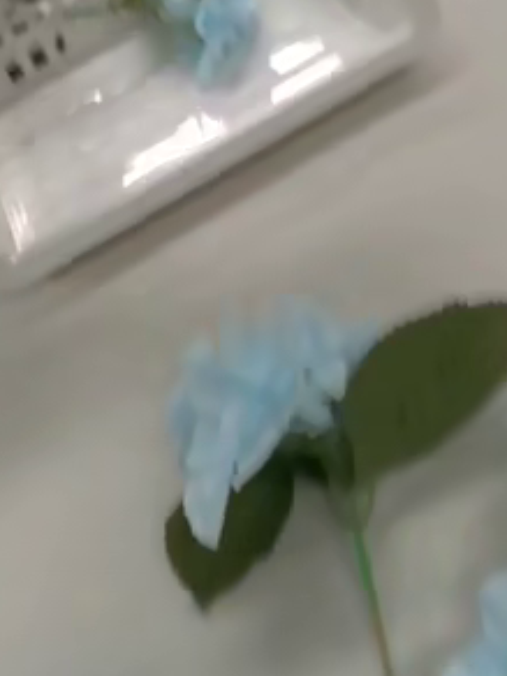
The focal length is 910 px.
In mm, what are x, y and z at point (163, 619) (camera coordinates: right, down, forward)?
(-46, 142, 464)

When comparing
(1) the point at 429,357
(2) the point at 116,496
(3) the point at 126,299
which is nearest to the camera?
(1) the point at 429,357

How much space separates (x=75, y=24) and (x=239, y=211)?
281 millimetres

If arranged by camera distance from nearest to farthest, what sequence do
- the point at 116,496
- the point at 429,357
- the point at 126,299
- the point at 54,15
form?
1. the point at 429,357
2. the point at 116,496
3. the point at 126,299
4. the point at 54,15

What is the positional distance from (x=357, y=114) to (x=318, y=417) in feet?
0.97

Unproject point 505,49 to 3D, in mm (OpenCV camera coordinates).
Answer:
(173, -199, 635)

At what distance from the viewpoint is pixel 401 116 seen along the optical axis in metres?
0.63

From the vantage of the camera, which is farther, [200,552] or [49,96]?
[49,96]

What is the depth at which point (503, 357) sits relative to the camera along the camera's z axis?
0.42 metres

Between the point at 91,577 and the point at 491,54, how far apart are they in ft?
1.44

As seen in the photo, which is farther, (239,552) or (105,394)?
(105,394)

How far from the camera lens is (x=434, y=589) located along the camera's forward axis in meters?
0.43

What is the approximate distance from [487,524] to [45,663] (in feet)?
0.77

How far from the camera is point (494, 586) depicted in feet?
1.26

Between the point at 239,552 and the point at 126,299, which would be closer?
the point at 239,552

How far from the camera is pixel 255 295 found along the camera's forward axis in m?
0.58

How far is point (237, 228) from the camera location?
0.62 m

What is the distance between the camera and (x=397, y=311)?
1.746 feet

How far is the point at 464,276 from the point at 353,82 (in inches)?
6.89

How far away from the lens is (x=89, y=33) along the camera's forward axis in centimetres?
78.4

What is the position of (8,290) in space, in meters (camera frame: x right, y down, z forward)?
(-0.181, -0.035, 0.660)

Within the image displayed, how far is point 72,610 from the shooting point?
1.590 ft

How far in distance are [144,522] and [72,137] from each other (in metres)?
0.36
